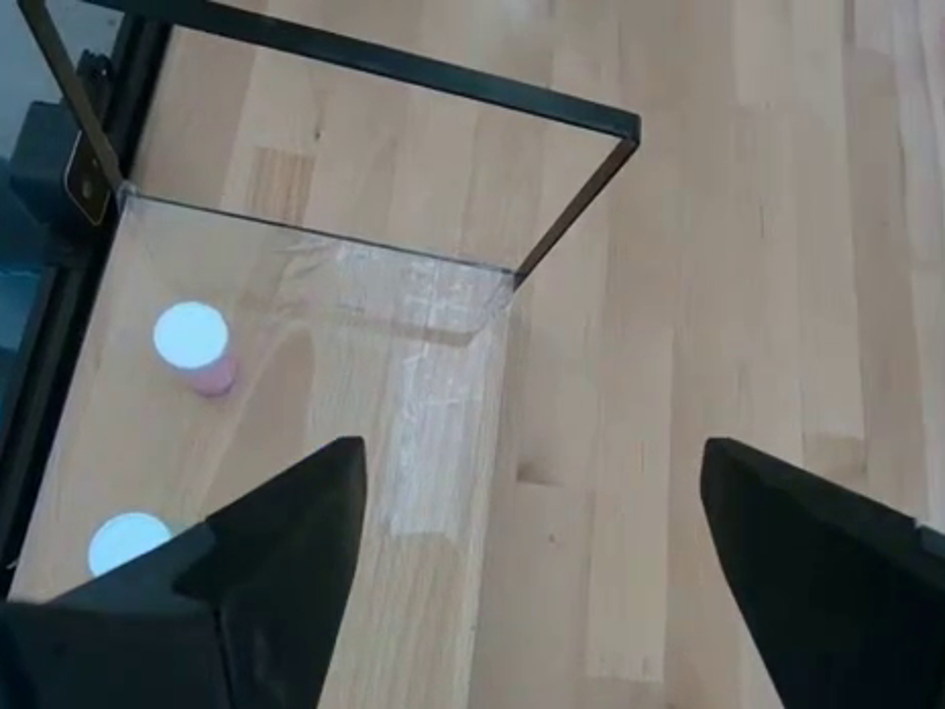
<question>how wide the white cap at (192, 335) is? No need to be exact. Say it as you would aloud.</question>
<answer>One inch.</answer>
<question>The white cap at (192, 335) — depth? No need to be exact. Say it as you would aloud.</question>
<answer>Ten inches.</answer>
